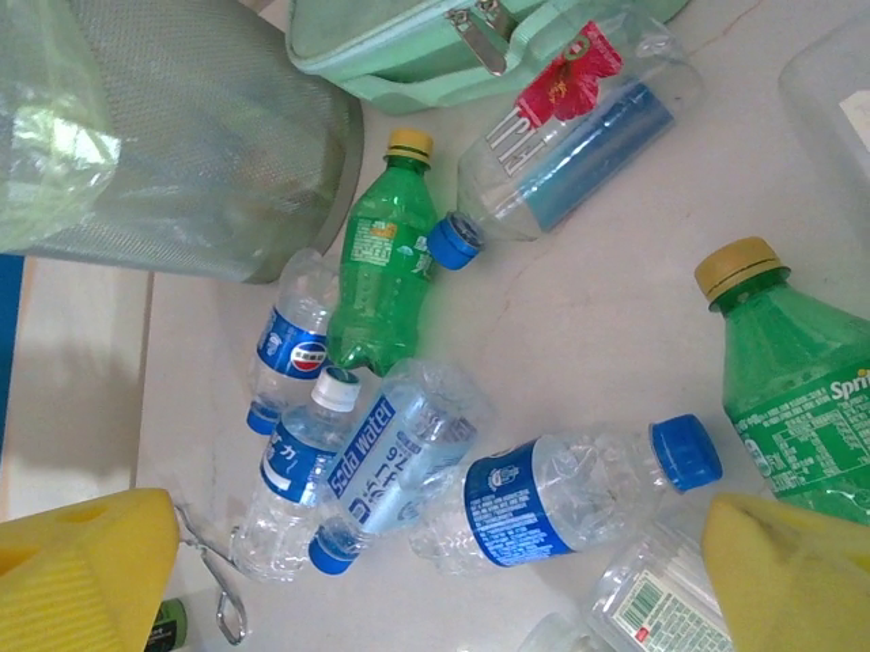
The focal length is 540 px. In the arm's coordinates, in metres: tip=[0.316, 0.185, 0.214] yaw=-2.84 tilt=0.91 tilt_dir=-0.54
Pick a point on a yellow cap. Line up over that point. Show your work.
Yellow cap: pixel (748, 257)
Where the gripper would land: (701, 460)
Gap right in the image ≈ 0.026 m
Gap up in the image ≈ 0.079 m
Image right, in the arm's axes = (cos(yaw), sin(yaw)) = (cos(-2.84), sin(-2.84)) = (-0.955, -0.297)
Image up, in the arm's axes = (-sin(yaw), cos(yaw)) = (0.297, -0.955)
Move = gap right × image right + gap up × image up = 0.026 × (-0.955, -0.297) + 0.079 × (0.297, -0.955) = (-0.001, -0.083) m
Target = tip + move = (0.316, 0.185) + (-0.001, -0.083) = (0.315, 0.102) m
Length of the move = √((-0.001)² + (-0.083)²) = 0.083 m
Lined up before moving (within 0.02 m)? 0.083 ≥ 0.02, so no
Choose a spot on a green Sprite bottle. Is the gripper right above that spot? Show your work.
Green Sprite bottle: pixel (385, 257)
Where the gripper would land: (701, 460)
Gap right in the image ≈ -0.168 m
Gap up in the image ≈ 0.114 m
Image right, in the arm's axes = (cos(yaw), sin(yaw)) = (cos(-2.84), sin(-2.84)) = (-0.955, -0.297)
Image up, in the arm's axes = (-sin(yaw), cos(yaw)) = (0.297, -0.955)
Move = gap right × image right + gap up × image up = -0.168 × (-0.955, -0.297) + 0.114 × (0.297, -0.955) = (0.194, -0.059) m
Target = tip + move = (0.316, 0.185) + (0.194, -0.059) = (0.510, 0.126) m
Length of the move = √(0.194² + (-0.059)²) = 0.203 m
Lined up (within 0.02 m)? 0.203 ≥ 0.02, so no
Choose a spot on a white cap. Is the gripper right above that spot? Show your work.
White cap: pixel (336, 387)
Where the gripper would land: (701, 460)
Gap right in the image ≈ -0.226 m
Gap up in the image ≈ 0.036 m
Image right, in the arm's axes = (cos(yaw), sin(yaw)) = (cos(-2.84), sin(-2.84)) = (-0.955, -0.297)
Image up, in the arm's axes = (-sin(yaw), cos(yaw)) = (0.297, -0.955)
Move = gap right × image right + gap up × image up = -0.226 × (-0.955, -0.297) + 0.036 × (0.297, -0.955) = (0.227, 0.033) m
Target = tip + move = (0.316, 0.185) + (0.227, 0.033) = (0.543, 0.218) m
Length of the move = √(0.227² + 0.033²) = 0.229 m
Lined up (within 0.02 m)? 0.229 ≥ 0.02, so no
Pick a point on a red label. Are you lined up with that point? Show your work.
Red label: pixel (563, 94)
Where the gripper would land: (701, 460)
Gap right in the image ≈ -0.043 m
Gap up in the image ≈ 0.172 m
Image right, in the arm's axes = (cos(yaw), sin(yaw)) = (cos(-2.84), sin(-2.84)) = (-0.955, -0.297)
Image up, in the arm's axes = (-sin(yaw), cos(yaw)) = (0.297, -0.955)
Move = gap right × image right + gap up × image up = -0.043 × (-0.955, -0.297) + 0.172 × (0.297, -0.955) = (0.092, -0.151) m
Target = tip + move = (0.316, 0.185) + (0.092, -0.151) = (0.408, 0.034) m
Length of the move = √(0.092² + (-0.151)²) = 0.177 m
Lined up (within 0.02 m)? 0.177 ≥ 0.02, so no
